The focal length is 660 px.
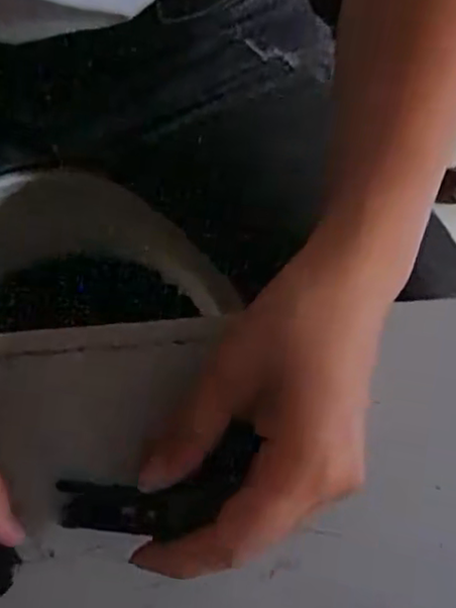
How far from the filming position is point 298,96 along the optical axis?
444 millimetres

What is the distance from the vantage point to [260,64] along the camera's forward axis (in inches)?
17.38

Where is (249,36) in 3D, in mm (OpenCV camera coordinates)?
(12, -169, 441)

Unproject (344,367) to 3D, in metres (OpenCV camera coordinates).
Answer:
(0.040, 0.023, 0.233)

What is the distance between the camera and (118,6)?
0.34m

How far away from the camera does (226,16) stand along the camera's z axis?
436mm

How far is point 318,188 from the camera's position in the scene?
1.456 feet

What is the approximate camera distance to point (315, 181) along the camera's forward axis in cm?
44.4

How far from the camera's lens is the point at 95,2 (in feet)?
1.10

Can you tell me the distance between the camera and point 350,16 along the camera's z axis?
0.25 meters

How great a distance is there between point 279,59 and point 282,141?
52 millimetres

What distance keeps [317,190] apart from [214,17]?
0.415 ft

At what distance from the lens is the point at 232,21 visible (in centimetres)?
43.8

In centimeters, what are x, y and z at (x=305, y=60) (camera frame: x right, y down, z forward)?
(4.8, -15.5, 44.3)
